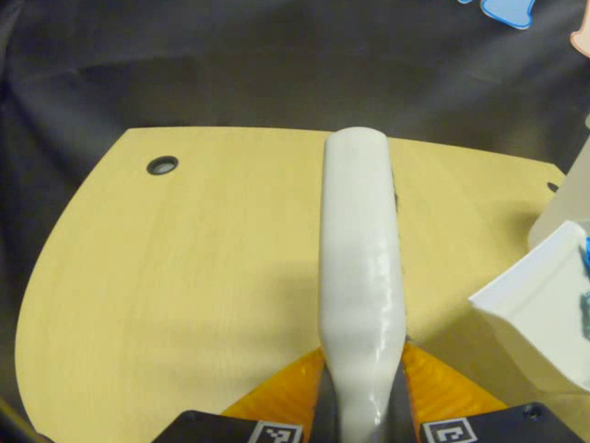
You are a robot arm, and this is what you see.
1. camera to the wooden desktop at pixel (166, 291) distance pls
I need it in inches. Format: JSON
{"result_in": 12.9}
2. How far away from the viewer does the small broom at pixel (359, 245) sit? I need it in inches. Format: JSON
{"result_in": 5.0}
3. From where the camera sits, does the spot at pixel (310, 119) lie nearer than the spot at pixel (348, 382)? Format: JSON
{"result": false}
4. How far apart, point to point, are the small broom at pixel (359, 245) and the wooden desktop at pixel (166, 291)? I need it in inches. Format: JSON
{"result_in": 11.4}
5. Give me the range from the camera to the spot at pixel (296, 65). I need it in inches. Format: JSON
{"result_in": 20.1}
